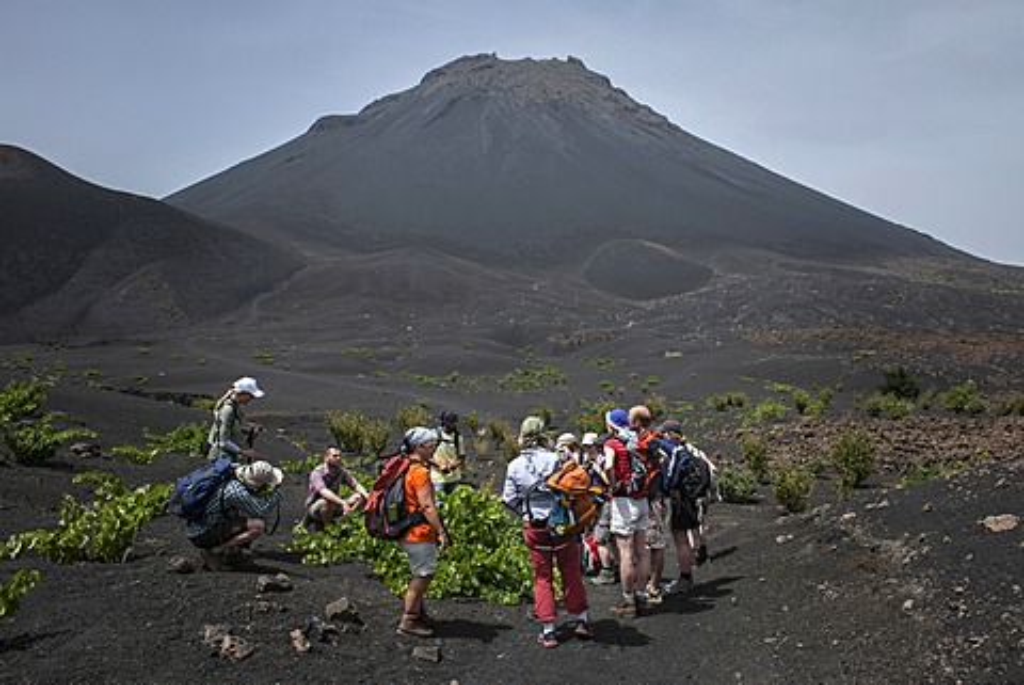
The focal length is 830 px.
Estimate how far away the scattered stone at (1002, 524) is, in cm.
560.9
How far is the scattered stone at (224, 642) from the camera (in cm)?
486.7
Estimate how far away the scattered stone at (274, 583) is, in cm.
587.3
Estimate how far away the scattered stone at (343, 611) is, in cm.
555.1
